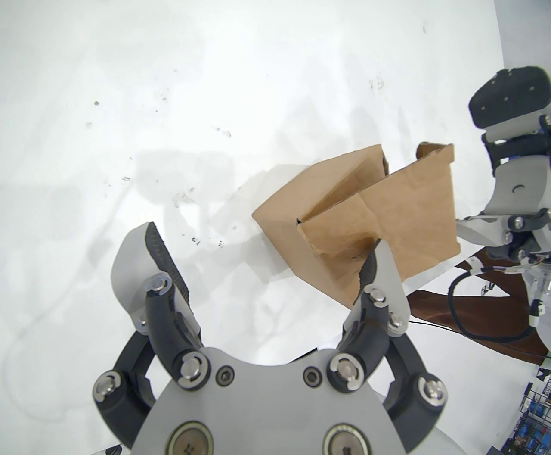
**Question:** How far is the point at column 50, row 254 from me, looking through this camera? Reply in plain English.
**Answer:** Judging by eye, the point at column 50, row 254 is 5.2in from the camera.

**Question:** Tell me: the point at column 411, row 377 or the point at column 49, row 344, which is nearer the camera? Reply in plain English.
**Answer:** The nearer to the camera, of the point at column 411, row 377 and the point at column 49, row 344, is the point at column 411, row 377.

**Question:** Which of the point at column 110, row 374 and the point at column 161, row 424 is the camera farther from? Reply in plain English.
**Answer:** Of the point at column 110, row 374 and the point at column 161, row 424, the more remote from the camera is the point at column 110, row 374.

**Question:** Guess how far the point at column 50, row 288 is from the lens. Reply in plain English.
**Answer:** The distance between the lens and the point at column 50, row 288 is 5.2in.

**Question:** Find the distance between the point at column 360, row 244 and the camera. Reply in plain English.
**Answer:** Looking through the camera, the point at column 360, row 244 is about 4.7in away.

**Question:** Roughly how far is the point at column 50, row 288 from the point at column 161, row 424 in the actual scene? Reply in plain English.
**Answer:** The real-world distance between the point at column 50, row 288 and the point at column 161, row 424 is approximately 6.0in.

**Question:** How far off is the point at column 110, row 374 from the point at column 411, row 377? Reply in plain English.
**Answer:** A string stretched from the point at column 411, row 377 to the point at column 110, row 374 would measure 4.1in.

